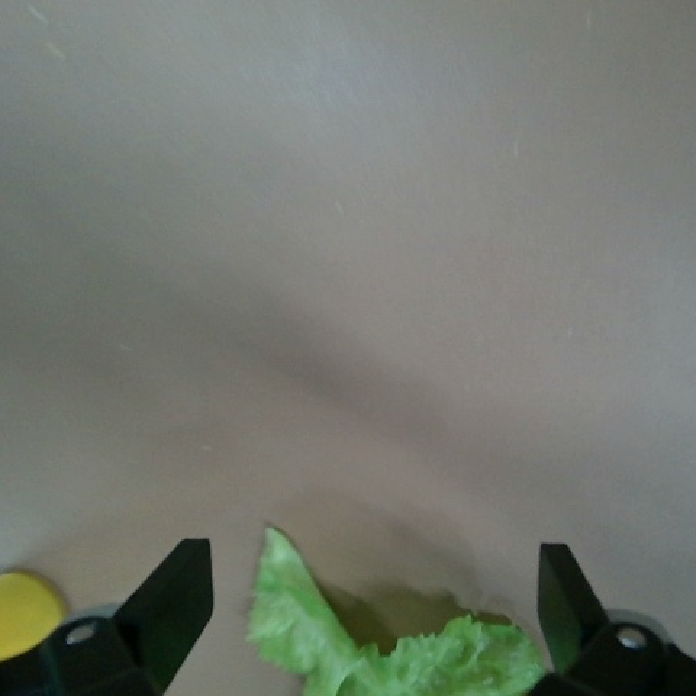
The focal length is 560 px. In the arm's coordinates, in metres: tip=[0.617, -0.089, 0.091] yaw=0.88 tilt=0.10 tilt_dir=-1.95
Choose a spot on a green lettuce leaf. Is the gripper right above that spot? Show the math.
Green lettuce leaf: at (476, 659)
Where the gripper would land: (410, 450)
Gap right in the image ~ 0.030 m
Gap up in the image ~ -0.100 m
Image right, in the arm's axes = (cos(yaw), sin(yaw)) = (cos(0.88), sin(0.88)) = (0.637, 0.771)
Image up, in the arm's axes = (-sin(yaw), cos(yaw)) = (-0.771, 0.637)
Move = gap right * image right + gap up * image up = 0.030 * (0.637, 0.771) + (-0.100) * (-0.771, 0.637) = (0.096, -0.041) m
Target = tip + move = (0.617, -0.089) + (0.096, -0.041) = (0.713, -0.130) m
Distance to move = sqrt(0.096**2 + (-0.041)**2) = 0.104 m
Lined up (within 0.02 m)? 0.104 >= 0.02, so no
